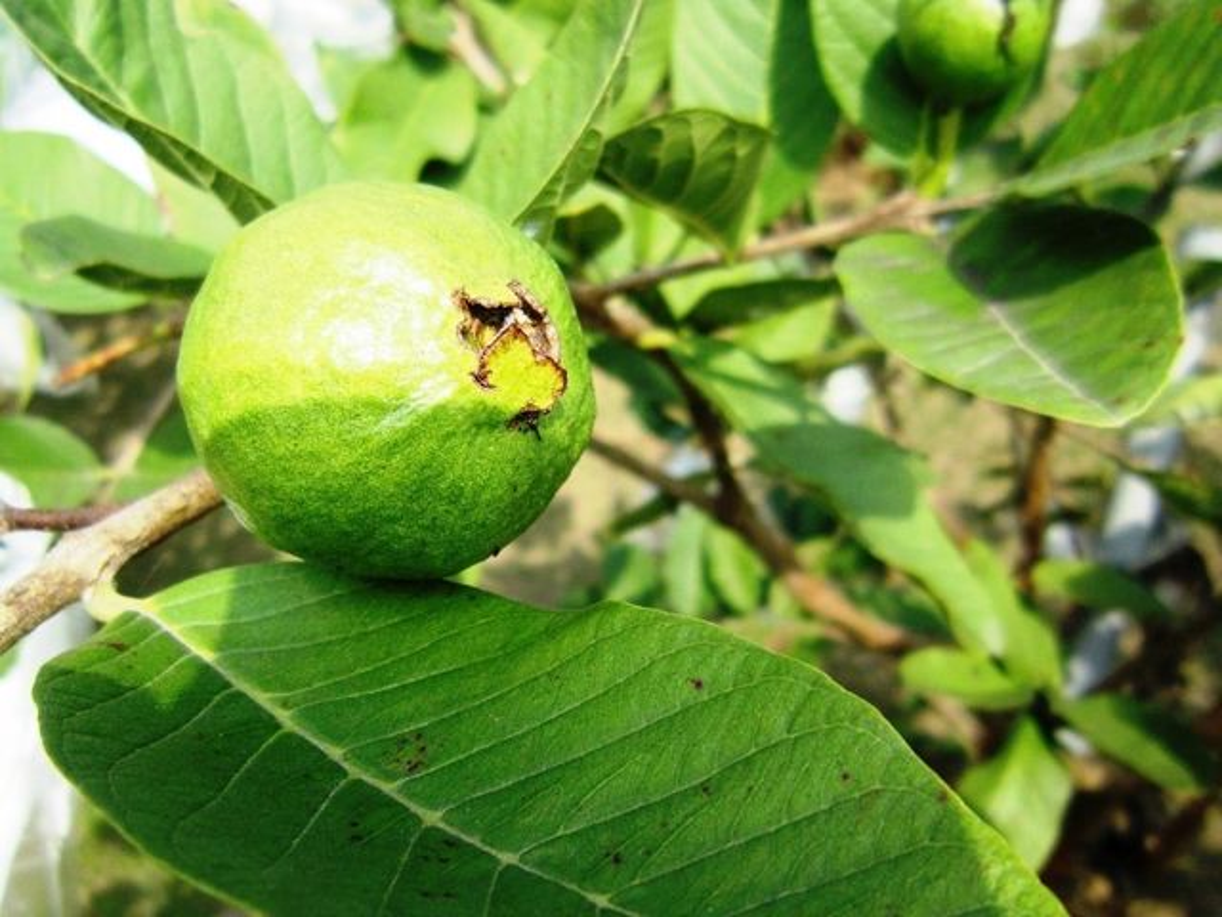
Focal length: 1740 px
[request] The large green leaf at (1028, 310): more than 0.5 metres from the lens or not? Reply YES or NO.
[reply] NO
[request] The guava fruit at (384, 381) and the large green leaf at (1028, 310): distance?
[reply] 0.136 metres
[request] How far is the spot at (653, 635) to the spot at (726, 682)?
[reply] 0.014 metres
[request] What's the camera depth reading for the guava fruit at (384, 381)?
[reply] 0.273 metres
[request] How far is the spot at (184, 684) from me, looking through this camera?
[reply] 0.283 metres
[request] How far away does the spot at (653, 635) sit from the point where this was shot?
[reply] 0.280 metres
